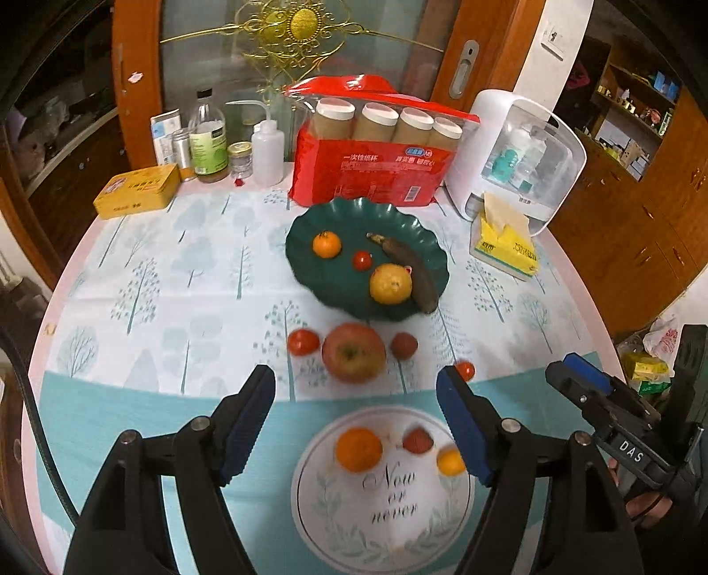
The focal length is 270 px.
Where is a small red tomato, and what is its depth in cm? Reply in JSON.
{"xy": [303, 342], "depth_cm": 29.2}
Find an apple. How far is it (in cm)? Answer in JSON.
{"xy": [352, 350], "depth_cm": 26.6}
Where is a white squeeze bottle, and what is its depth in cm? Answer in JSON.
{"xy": [269, 140], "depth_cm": 41.2}
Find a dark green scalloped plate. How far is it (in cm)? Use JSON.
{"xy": [332, 280], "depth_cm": 37.3}
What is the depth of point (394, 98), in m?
0.327
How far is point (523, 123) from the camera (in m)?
0.419
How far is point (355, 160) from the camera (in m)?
0.380
